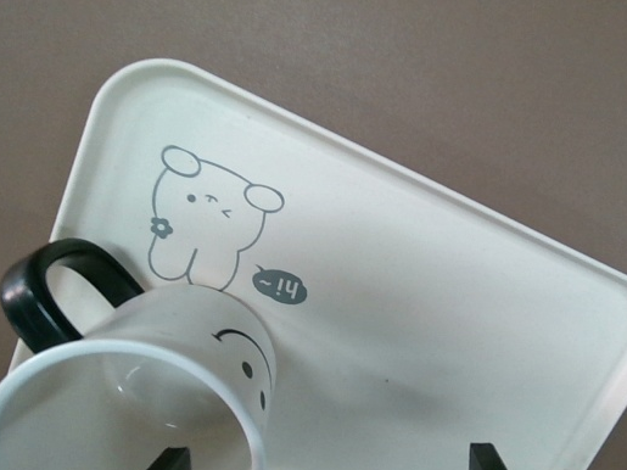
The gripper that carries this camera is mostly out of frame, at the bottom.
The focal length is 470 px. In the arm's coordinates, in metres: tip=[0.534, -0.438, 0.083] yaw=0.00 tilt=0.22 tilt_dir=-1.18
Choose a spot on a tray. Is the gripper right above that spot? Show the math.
Tray: pixel (482, 308)
Where the gripper would land: (328, 349)
Gap right in the picture ≈ 0.083 m
Gap up in the picture ≈ 0.018 m
Picture right, in the arm's axes = (cos(yaw), sin(yaw)) = (cos(0.00), sin(0.00)) = (1.000, 0.000)
Picture up, in the arm's axes = (-sin(yaw), cos(yaw)) = (0.000, 1.000)
Move = gap right × picture right + gap up × picture up = 0.083 × (1.000, 0.000) + 0.018 × (0.000, 1.000) = (0.083, 0.018) m
New position = tip + move = (0.534, -0.438) + (0.083, 0.018) = (0.617, -0.420) m
Length of the move = √(0.083² + 0.018²) = 0.085 m
Lined up (within 0.02 m)? 0.085 ≥ 0.02, so no
